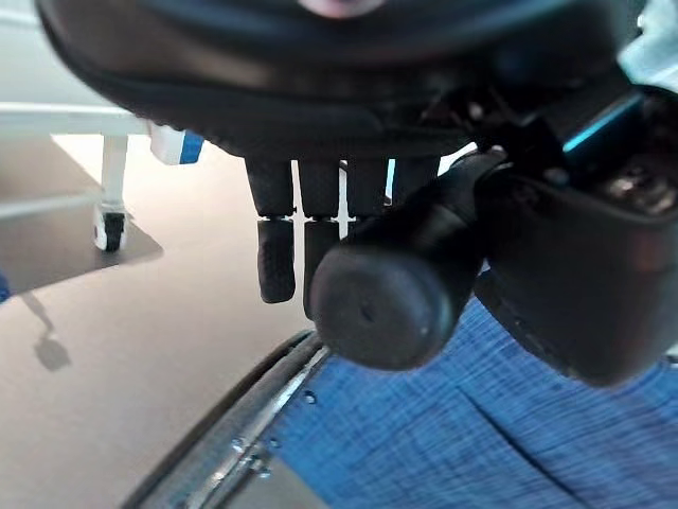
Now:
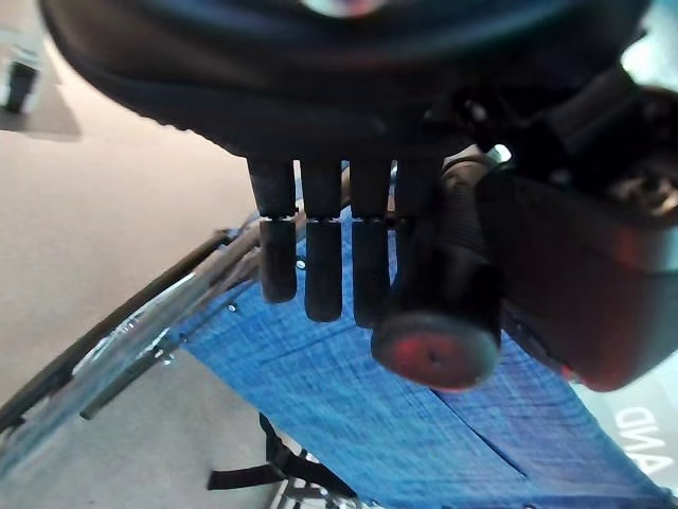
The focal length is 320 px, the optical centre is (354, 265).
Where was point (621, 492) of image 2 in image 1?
out of view
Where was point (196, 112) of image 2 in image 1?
on the gripper
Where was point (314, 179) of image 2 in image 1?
on the gripper
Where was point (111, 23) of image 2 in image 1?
on the gripper
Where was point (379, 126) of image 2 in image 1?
on the gripper
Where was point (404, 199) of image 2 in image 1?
on the gripper
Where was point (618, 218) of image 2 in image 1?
on the gripper
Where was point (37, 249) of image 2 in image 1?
[173, 347]
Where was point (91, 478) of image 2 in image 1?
out of view
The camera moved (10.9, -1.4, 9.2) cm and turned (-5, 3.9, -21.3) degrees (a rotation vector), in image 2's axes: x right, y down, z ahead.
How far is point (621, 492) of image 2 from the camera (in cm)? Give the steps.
Same point in image 1: out of view, so can't triangulate
Depth ≈ 29.1 cm
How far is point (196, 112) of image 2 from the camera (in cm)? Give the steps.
Same point in image 1: it moves with the camera, so can't triangulate
Depth ≈ 6.2 cm
